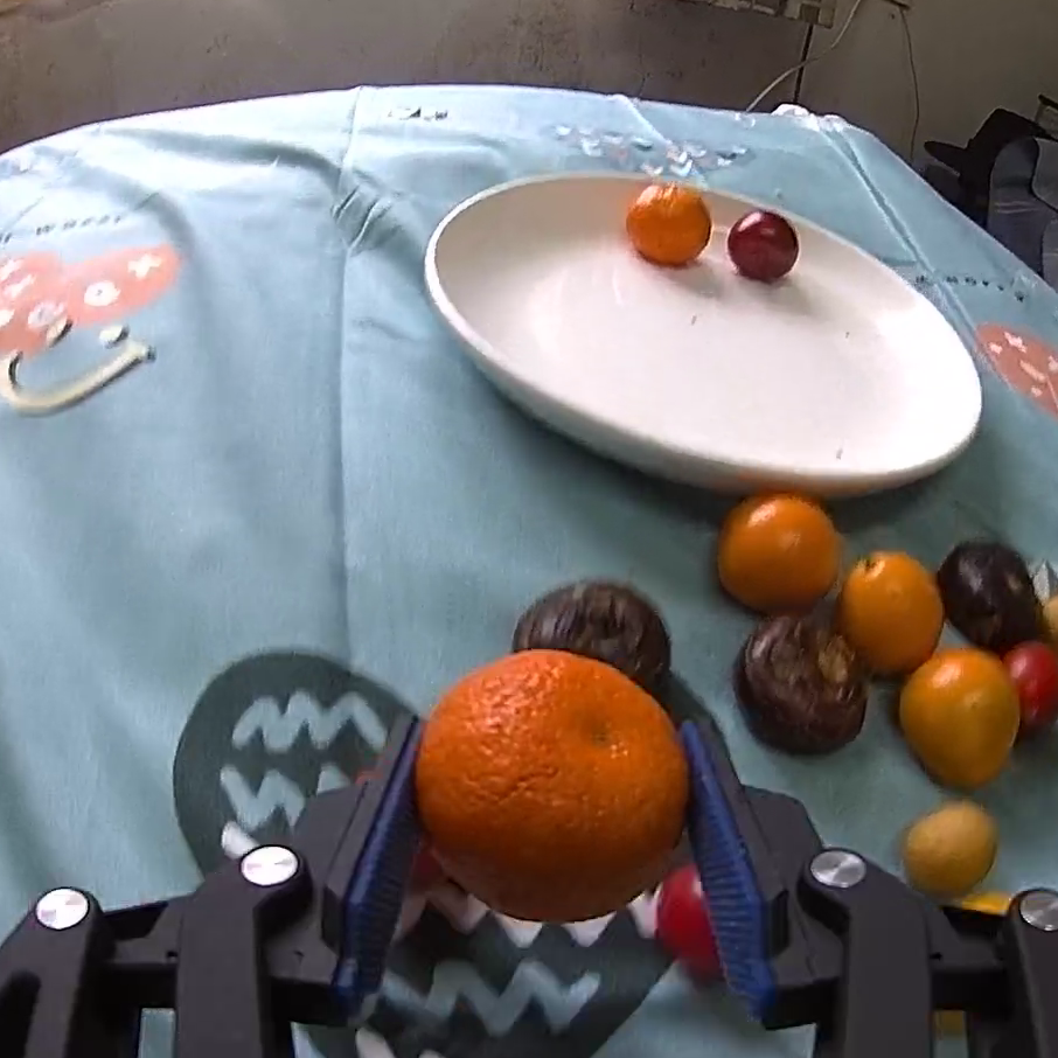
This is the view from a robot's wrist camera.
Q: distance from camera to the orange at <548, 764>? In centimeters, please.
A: 9.6 cm.
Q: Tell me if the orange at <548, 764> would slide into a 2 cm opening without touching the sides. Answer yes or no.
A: No.
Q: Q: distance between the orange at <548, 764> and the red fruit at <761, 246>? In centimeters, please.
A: 33.3 cm.
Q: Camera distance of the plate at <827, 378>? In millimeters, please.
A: 308 mm.
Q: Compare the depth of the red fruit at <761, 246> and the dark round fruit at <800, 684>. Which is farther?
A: The red fruit.
